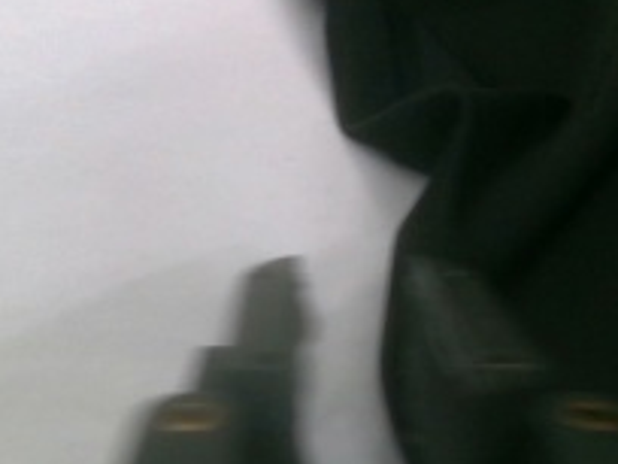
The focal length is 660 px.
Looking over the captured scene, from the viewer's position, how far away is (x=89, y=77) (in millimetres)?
143

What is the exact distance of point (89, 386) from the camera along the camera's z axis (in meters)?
0.110

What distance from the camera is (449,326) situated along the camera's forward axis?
0.078 metres

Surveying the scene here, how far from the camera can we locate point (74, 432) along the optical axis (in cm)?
10.6

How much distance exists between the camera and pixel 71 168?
0.131m

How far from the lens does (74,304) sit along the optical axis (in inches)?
4.61

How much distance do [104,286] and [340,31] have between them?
7.2 centimetres

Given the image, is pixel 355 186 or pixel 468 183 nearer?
pixel 468 183

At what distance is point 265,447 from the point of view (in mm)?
70

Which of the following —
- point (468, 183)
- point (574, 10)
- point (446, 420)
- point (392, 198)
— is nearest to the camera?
point (446, 420)

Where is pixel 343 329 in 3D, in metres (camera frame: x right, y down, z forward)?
(0.006, 0.018, 0.121)

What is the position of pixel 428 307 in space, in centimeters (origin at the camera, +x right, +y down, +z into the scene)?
(1.5, 1.0, 8.4)

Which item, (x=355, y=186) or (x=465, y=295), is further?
(x=355, y=186)

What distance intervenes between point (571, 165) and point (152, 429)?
97 mm

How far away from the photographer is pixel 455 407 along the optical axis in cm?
7.0

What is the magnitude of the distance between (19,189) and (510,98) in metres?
0.099

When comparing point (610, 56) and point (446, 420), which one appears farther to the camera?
point (610, 56)

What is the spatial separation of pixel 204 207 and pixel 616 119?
0.289 ft

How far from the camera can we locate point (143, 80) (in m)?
0.146

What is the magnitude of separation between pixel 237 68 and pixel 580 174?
77mm

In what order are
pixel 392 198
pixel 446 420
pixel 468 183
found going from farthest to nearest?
pixel 392 198 → pixel 468 183 → pixel 446 420

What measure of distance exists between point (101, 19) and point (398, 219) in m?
0.082

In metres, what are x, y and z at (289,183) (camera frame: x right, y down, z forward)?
(-0.004, -0.010, 0.140)
